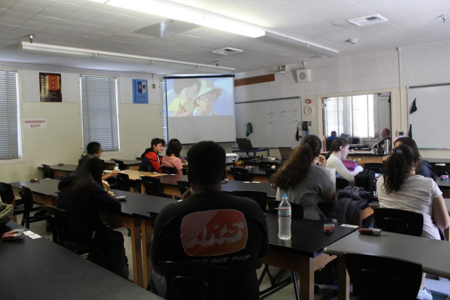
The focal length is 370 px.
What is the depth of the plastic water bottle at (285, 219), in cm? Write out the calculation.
Endpoints: (284, 193), (284, 240)
Actual span ≈ 28.3 cm
Apparent span = 240 - 193 = 47 px
Depth = focal length · actual span / apparent span = 370 · 28.3 / 47 = 222.8 cm
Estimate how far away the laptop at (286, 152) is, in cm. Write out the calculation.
Endpoints: (278, 148), (294, 148)
Actual span ≈ 36.3 cm
Apparent span = 294 - 278 = 16 px
Depth = focal length · actual span / apparent span = 370 · 36.3 / 16 = 839.4 cm
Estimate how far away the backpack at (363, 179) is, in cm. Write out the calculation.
Endpoints: (371, 170), (371, 194)
Actual span ≈ 25.0 cm
Apparent span = 194 - 170 = 24 px
Depth = focal length · actual span / apparent span = 370 · 25.0 / 24 = 385.4 cm
